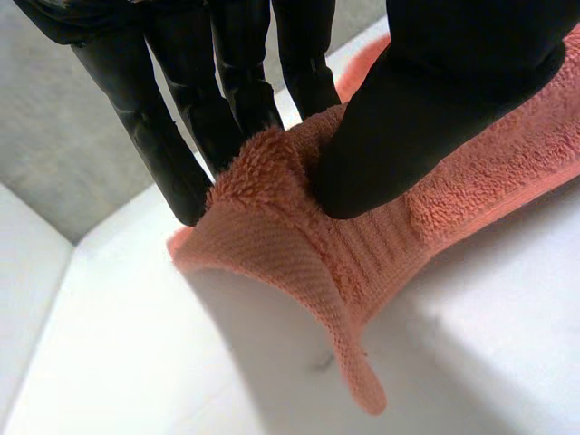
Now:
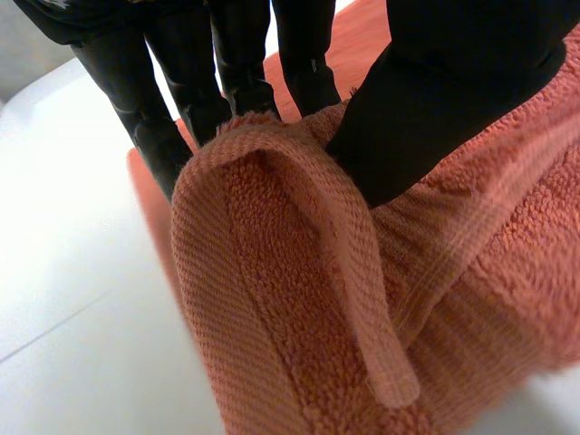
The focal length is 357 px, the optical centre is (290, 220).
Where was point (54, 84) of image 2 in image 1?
[114, 227]
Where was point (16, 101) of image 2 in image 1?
[85, 245]
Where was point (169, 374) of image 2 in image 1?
out of view
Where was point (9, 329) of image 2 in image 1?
out of view
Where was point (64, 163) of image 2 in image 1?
[120, 310]
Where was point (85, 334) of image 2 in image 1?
out of view
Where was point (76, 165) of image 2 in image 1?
[129, 312]
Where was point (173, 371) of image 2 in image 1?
out of view
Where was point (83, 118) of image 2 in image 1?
[136, 263]
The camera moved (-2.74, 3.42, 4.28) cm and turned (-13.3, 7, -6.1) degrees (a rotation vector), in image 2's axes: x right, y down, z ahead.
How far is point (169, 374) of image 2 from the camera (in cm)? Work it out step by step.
In image 1: out of view, so can't triangulate
Depth by eye ≈ 13.0 cm
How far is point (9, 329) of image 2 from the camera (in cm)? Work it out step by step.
In image 1: out of view, so can't triangulate
Depth by eye ≈ 17.4 cm
